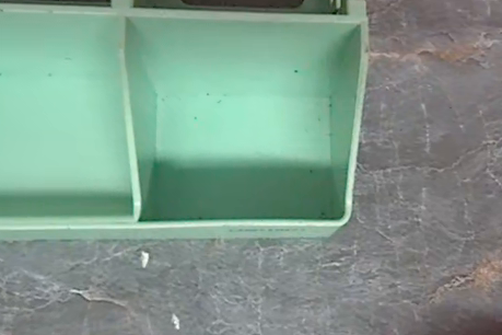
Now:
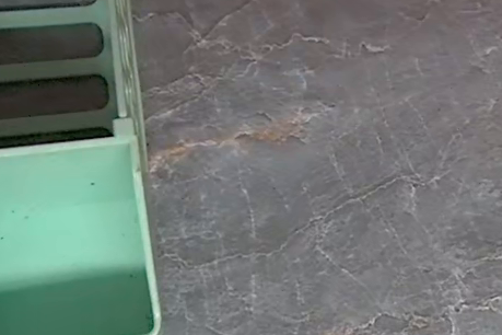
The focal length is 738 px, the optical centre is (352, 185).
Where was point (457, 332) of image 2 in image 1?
out of view
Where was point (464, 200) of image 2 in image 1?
out of view
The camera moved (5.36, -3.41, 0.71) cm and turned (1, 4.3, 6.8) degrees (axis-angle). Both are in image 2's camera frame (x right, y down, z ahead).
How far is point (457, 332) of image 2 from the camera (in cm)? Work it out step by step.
Same point in image 1: out of view, so can't triangulate
Depth by eye ≈ 35.3 cm
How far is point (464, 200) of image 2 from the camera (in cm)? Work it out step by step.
Same point in image 1: out of view, so can't triangulate
Depth by eye ≈ 36.7 cm
